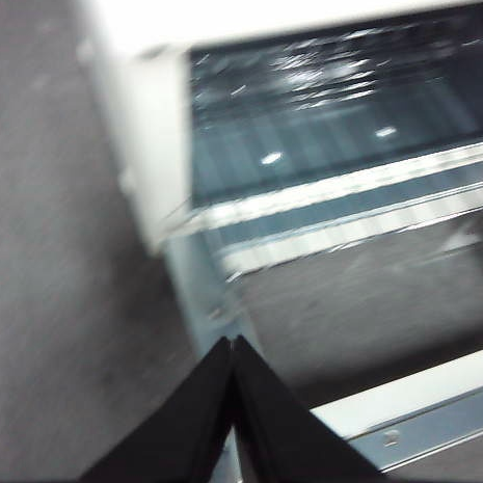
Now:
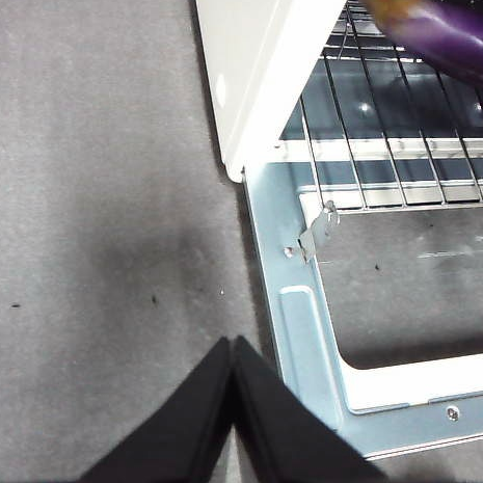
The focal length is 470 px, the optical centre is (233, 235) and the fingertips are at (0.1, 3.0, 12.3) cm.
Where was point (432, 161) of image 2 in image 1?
[354, 195]
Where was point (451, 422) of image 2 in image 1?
[391, 447]
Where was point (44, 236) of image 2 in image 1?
out of view
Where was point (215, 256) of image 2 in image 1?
[159, 326]
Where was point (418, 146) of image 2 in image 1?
[337, 185]
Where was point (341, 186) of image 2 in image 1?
[262, 239]
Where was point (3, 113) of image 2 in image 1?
out of view
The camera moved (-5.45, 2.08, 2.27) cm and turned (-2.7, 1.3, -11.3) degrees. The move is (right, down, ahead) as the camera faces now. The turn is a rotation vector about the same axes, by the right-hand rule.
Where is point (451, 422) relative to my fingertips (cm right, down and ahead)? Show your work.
Same point in image 1: (391, 447)
Lens distortion: small
Corrected for the turn = (391, 447) rotated by (2.7, -1.3, 11.3) degrees = (335, 445)
Parallax in x = 335 - 451 = -116 px
Pixels from centre = 335 - 233 = 102 px
Depth = (focal length * move right - pixels from centre * move ahead) / parallax = (470 * (-5.45) - 102 * 2.27) / (-116) = (-2561.5 - 231.54) / (-116) = -2793.04 / (-116) = 24.1 cm
Right of the camera = (x - centre x) * depth / focal length = (451 - 233) * 24.1 / 470 = 11.2 cm
Down from the camera = (y - centre y) * depth / focal length = (422 - 235) * 24.1 / 470 = 9.6 cm
From the fingertips = (right, down, depth) - fingertips = (11.2, 9.6, 24.1) - (0.1, 3.0, 12.3) = (11.1, 6.6, 11.8) cm
Between the fingers? no
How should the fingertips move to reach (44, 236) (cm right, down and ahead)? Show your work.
Same point in image 1: out of view, so can't triangulate
Estimated depth: about 27.9 cm
Right of the camera = (x - centre x) * depth / focal length = (44 - 233) * 27.9 / 470 = -11.2 cm
Down from the camera = (y - centre y) * depth / focal length = (236 - 235) * 27.9 / 470 = 0.1 cm
From the fingertips = (right, down, depth) - fingertips = (-11.2, 0.1, 27.9) - (0.1, 3.0, 12.3) = (-11.3, -2.9, 15.6) cm
Between the fingers? no
